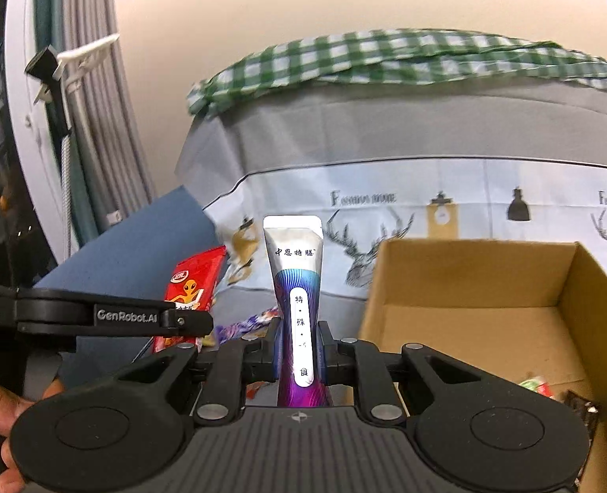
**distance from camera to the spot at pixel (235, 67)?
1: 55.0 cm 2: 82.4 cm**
1: 55.0 cm

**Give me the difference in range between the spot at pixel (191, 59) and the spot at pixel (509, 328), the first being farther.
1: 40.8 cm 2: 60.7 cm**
1: 40.8 cm

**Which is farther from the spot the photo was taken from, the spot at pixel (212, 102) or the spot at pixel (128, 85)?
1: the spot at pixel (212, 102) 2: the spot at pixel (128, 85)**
2: the spot at pixel (128, 85)

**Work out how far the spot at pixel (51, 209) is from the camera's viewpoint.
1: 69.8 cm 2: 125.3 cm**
1: 69.8 cm

